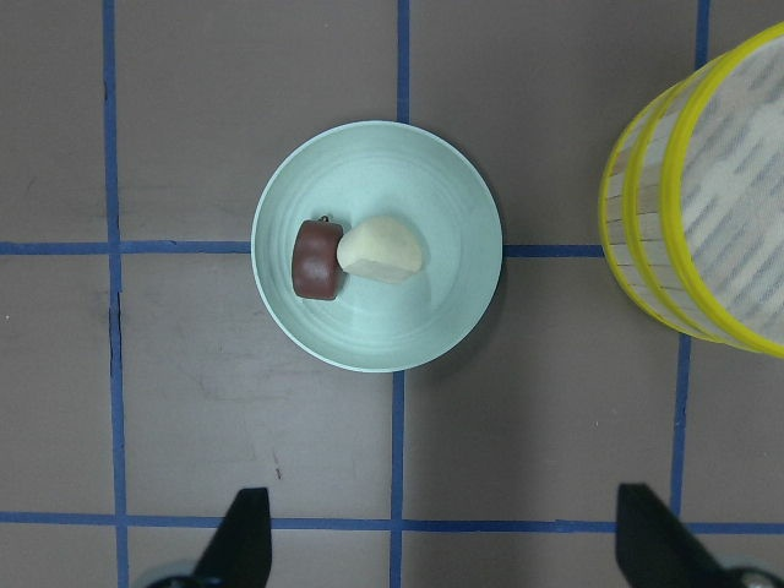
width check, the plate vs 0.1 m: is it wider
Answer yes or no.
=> Yes
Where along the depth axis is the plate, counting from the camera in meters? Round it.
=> 0.47
